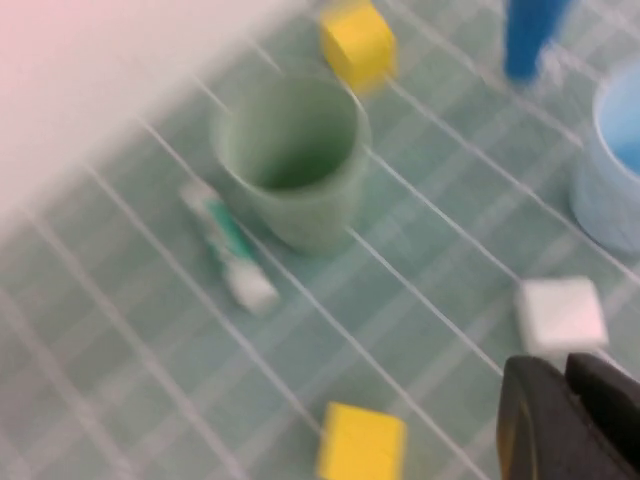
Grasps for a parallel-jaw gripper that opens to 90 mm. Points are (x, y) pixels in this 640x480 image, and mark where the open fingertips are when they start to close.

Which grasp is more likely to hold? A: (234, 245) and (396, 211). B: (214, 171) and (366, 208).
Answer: B

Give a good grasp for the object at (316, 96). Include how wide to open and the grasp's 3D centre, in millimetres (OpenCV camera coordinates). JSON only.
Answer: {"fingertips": [[220, 176], [377, 139]], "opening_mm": 90, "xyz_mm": [-13, -49, 339]}

